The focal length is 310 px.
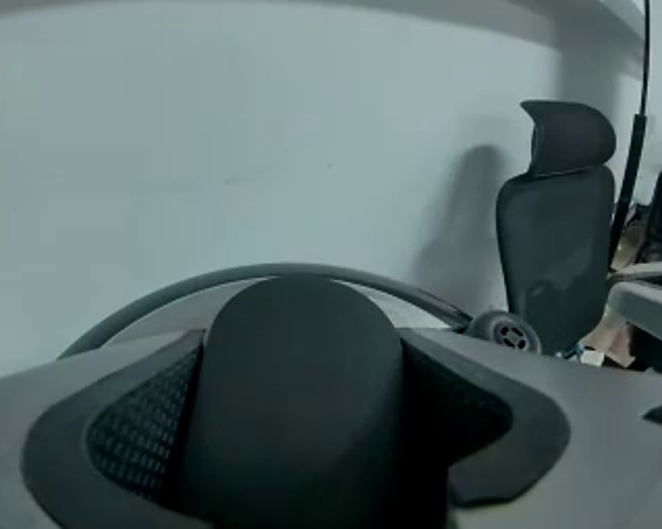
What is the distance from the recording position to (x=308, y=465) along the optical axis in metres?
0.085

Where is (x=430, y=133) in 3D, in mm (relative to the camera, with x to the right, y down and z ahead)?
(226, -278, 639)

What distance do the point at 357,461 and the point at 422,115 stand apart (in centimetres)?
65.9

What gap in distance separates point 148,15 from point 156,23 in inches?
0.65

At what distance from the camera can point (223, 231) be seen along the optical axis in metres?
0.504

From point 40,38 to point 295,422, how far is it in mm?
498

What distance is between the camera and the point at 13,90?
0.798 ft

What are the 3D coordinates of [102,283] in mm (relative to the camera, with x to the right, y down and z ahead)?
(-363, 49, 441)

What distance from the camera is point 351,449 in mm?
89

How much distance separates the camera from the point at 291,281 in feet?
0.374

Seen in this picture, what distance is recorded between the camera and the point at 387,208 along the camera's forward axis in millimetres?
672

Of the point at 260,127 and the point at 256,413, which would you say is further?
the point at 260,127

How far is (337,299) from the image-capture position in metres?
0.113

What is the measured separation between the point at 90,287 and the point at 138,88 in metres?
0.327

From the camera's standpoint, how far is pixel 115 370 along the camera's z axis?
7.7 cm

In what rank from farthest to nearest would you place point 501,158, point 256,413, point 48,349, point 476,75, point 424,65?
point 501,158
point 476,75
point 424,65
point 48,349
point 256,413

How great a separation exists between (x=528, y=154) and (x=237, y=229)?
93.2 centimetres

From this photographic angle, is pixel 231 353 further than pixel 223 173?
No

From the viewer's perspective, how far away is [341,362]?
10.1cm

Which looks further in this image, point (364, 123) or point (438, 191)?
point (438, 191)

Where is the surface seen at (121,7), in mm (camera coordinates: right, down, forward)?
(-274, -321, 260)

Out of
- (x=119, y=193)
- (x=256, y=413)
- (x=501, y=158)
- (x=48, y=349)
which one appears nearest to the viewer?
(x=256, y=413)

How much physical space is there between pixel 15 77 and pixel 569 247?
1.130 metres
